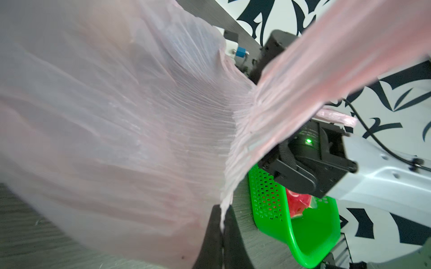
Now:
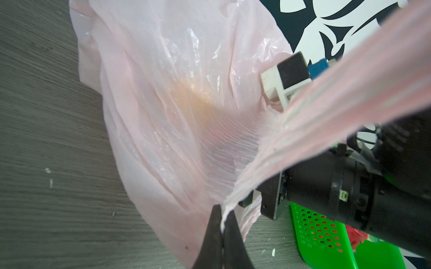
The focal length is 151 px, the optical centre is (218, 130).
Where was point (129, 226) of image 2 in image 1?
[61, 232]
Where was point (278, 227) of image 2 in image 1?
[236, 203]
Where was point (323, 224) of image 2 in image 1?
[272, 199]
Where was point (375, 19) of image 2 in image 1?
out of view
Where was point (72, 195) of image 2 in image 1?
out of view
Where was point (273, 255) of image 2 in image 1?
hidden
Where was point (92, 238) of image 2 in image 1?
[9, 253]
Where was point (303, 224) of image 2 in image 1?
[258, 198]
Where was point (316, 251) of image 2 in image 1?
[266, 221]
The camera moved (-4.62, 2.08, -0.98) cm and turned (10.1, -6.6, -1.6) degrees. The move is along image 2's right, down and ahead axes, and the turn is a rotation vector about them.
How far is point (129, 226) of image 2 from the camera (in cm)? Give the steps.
Same point in image 1: (61, 232)
Lens distortion: small, but non-square pixels can throw off triangulation
Depth ≈ 15.0 cm
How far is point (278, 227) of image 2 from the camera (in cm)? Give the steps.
Same point in image 1: (236, 203)
Lens distortion: small, but non-square pixels can throw off triangulation
Depth ≈ 27.1 cm
